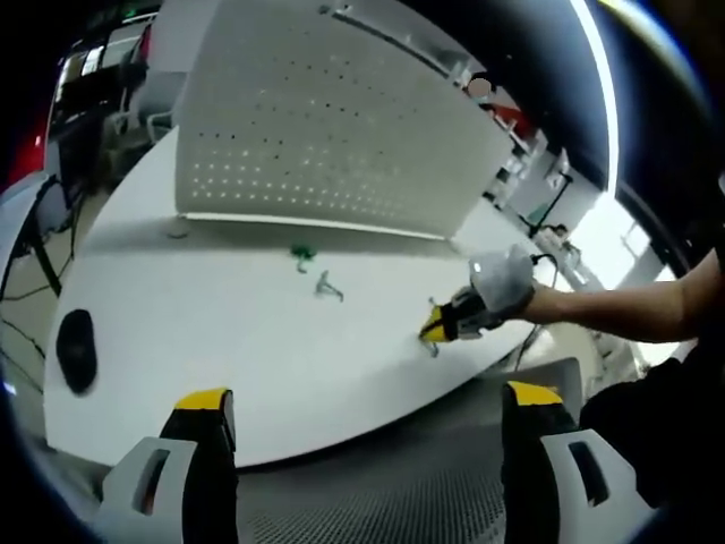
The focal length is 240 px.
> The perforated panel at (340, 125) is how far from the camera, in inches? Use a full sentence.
From the lens, the perforated panel at (340, 125) is about 13.0 inches away.
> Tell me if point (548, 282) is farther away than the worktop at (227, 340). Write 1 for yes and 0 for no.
1
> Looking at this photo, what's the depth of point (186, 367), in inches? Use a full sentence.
The range from the camera to point (186, 367) is 7.5 inches.
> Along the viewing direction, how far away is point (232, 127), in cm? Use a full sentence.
In this image, the depth of point (232, 127) is roughly 26.1 centimetres.
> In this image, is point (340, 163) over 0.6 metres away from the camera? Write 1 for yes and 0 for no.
0
